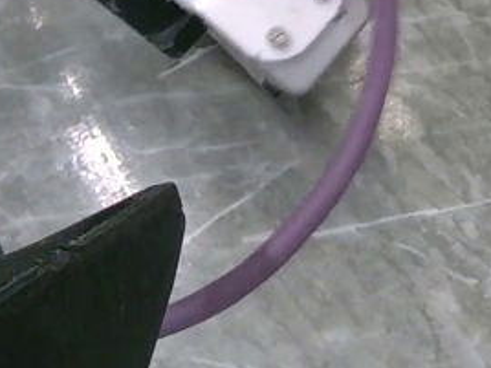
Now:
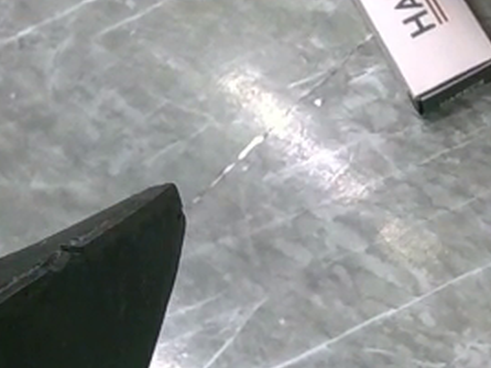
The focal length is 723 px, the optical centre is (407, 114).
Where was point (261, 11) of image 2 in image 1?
out of view
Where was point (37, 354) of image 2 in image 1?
on the gripper
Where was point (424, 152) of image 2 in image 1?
out of view
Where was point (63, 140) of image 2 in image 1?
out of view
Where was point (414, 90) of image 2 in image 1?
out of view
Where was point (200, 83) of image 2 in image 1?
out of view
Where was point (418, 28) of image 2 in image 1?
out of view
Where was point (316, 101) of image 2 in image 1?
out of view
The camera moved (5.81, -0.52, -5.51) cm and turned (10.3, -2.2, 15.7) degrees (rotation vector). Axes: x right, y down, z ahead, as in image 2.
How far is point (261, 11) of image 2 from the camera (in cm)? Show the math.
In image 1: out of view, so can't triangulate
Depth by eye ~ 49.2 cm
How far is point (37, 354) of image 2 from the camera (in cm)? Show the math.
In image 1: it moves with the camera, so can't triangulate
Depth by eye ~ 9.3 cm
